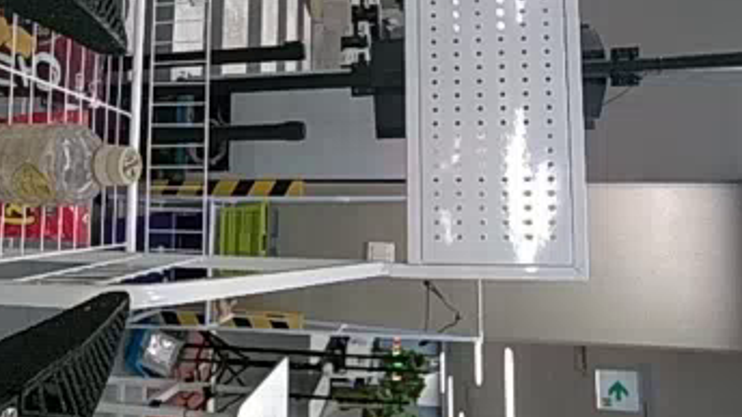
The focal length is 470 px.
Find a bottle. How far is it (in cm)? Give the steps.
Position in the image: (31, 165)
Endpoints: (51, 126), (51, 204)
Size in the image = 204 − 126 = 78 px
Physical size ≈ 5.7 cm
Depth = focal length × physical size / size in the image = 470 × 5.7 / 78 = 34.3 cm
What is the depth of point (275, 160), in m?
2.340
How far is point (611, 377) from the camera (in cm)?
267.0
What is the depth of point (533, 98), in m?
0.521
